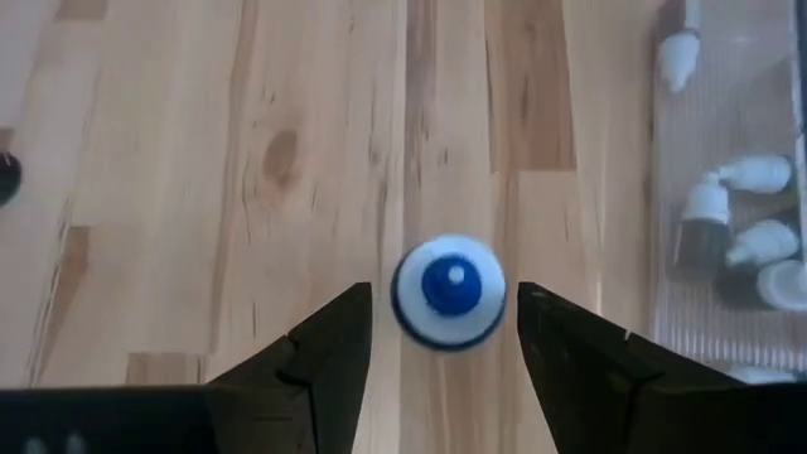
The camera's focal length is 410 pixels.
Measured left/right from the fingertips, the small bottle at pixel column 704, row 231 sits 5 inches right.
